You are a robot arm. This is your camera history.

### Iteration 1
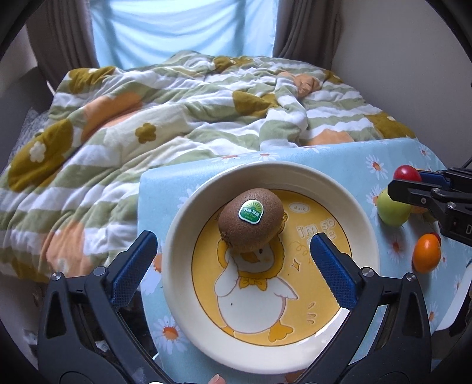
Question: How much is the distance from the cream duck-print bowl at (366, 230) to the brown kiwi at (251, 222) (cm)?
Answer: Roughly 12 cm


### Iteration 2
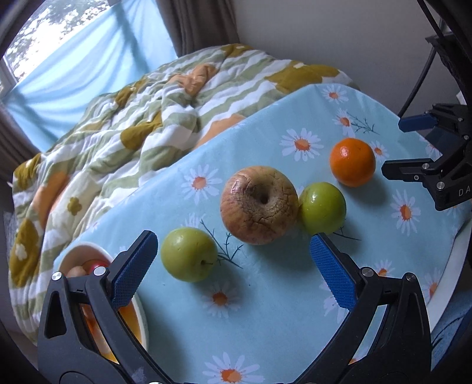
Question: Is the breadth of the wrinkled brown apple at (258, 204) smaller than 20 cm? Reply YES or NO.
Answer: YES


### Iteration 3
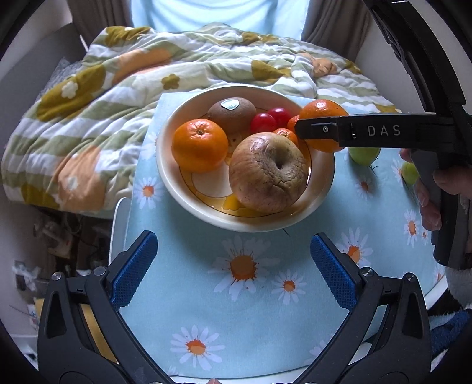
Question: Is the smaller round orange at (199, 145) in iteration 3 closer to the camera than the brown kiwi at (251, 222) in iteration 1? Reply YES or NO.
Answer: NO

